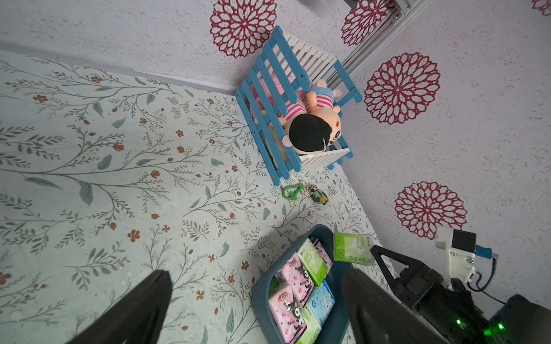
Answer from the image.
**How much more distant than the box at <262, 285> is the green-and-white pack at <351, 248>?**
8.1 cm

**Is it the case that the point at <450, 23> lies farther from the camera than the point at <166, 45>? Return a boolean.**
true

**Is the point at <242, 284> at a shallower depth than the point at <377, 184>? Return a boolean.**
true

**Camera distance of the point at <91, 211>?**
28.6 cm

**what is distance between the green-and-white pack at <351, 248> and the box at <262, 285>**
20.7 cm

**Depth to the point at <67, 329>, please.**
22.5 cm

**Tell me how far into the scene the point at <216, 102> sits, measured from the camera.**
54.3 cm

